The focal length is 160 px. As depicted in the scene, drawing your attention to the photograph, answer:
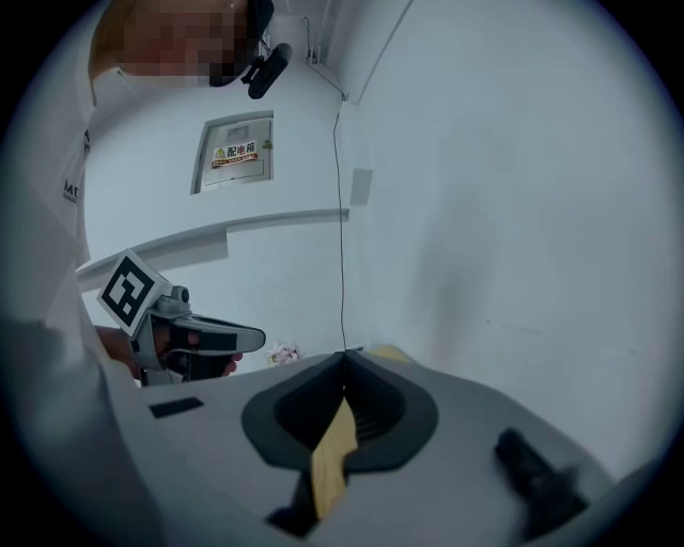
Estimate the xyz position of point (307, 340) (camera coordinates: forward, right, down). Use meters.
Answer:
(0.849, -0.201, 0.378)

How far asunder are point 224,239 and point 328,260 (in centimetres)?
65.9

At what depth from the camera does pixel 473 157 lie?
0.898 ft

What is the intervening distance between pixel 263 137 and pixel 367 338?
1.408 meters

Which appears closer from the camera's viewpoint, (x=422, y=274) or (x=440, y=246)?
(x=440, y=246)

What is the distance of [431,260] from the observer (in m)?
0.493

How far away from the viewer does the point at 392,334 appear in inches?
31.47

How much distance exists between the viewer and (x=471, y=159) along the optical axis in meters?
0.282

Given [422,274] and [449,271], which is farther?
[422,274]

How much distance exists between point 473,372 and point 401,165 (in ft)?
2.451

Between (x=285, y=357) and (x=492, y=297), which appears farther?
(x=285, y=357)

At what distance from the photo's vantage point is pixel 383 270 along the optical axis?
81.8 centimetres

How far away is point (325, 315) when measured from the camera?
34.47 inches

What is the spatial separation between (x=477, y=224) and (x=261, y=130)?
125.3 centimetres

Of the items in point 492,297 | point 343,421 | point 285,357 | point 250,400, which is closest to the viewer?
point 250,400

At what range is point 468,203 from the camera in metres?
0.328

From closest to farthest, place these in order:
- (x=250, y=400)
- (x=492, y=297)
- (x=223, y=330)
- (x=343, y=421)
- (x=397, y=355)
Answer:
(x=250, y=400) → (x=223, y=330) → (x=492, y=297) → (x=343, y=421) → (x=397, y=355)

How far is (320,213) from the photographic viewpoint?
85.0cm

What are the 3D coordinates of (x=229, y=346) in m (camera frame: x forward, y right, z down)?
(0.143, -0.122, 0.080)

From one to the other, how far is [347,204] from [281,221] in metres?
0.377

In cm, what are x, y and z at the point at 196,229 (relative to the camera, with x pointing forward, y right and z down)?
(67.3, -79.1, -23.4)

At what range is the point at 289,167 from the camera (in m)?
0.772

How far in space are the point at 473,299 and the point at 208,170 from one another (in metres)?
1.383
